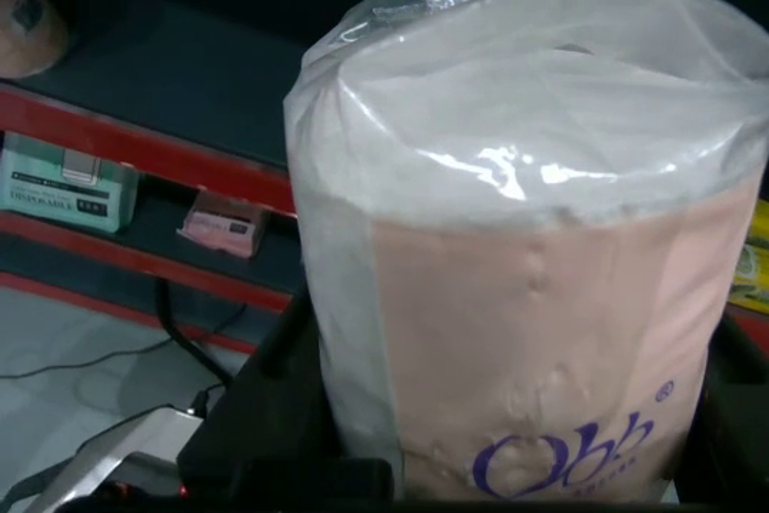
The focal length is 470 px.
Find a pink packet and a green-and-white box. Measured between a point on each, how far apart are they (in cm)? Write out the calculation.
Pink packet: pixel (223, 225), depth: about 74.8 cm
Green-and-white box: pixel (57, 179), depth: about 72.7 cm
Difference in the image plane: about 26.0 cm
Depth difference = 74.8 - 72.7 = 2.1 cm
Straight-line distance = sqrt(difference in the image plane^2 + depth difference^2) = sqrt(26.0^2 + 2.1^2) = 26.1 cm
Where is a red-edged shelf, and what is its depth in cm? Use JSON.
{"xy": [143, 139], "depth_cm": 40.2}
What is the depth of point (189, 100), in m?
0.409
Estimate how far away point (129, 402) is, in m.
1.121
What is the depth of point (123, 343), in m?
1.158
